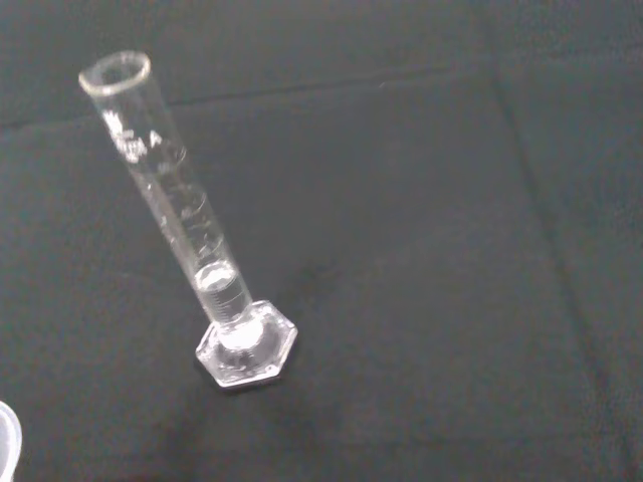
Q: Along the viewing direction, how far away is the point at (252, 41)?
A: 64.1 cm
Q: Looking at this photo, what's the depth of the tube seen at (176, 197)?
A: 27.5 cm
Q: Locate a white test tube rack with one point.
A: I can't tell, because I don't see any white test tube rack.
